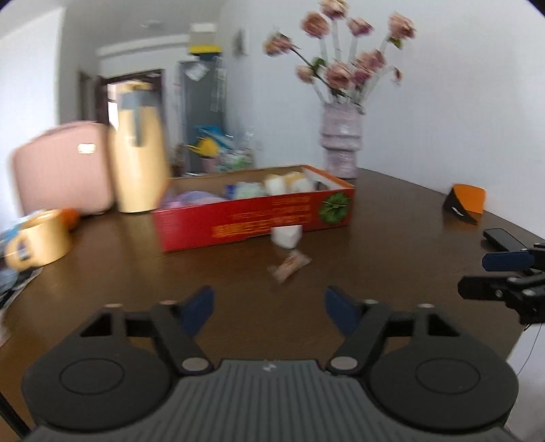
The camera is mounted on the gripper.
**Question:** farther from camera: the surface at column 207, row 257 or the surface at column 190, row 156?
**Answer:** The surface at column 190, row 156

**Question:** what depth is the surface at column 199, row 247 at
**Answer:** Around 0.386 m

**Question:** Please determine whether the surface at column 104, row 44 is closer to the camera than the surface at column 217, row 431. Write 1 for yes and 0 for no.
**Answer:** 0

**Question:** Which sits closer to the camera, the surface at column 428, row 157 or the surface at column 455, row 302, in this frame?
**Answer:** The surface at column 455, row 302

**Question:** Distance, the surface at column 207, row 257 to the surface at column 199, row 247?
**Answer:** Around 0.038 m

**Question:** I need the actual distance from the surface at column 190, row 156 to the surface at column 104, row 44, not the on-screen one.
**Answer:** Around 2.858 m

